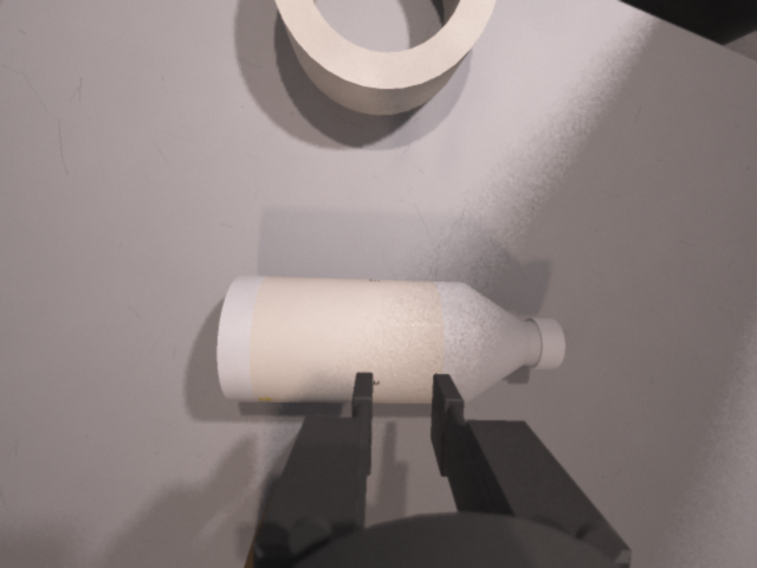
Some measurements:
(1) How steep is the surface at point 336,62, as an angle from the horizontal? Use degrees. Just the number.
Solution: 0
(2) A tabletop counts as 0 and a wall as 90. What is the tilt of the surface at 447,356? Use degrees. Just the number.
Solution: 6
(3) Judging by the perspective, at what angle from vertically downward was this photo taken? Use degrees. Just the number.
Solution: 11
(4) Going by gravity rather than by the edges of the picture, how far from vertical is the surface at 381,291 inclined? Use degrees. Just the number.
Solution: 23
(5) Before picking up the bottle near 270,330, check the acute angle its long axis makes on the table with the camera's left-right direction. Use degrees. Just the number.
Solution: 2
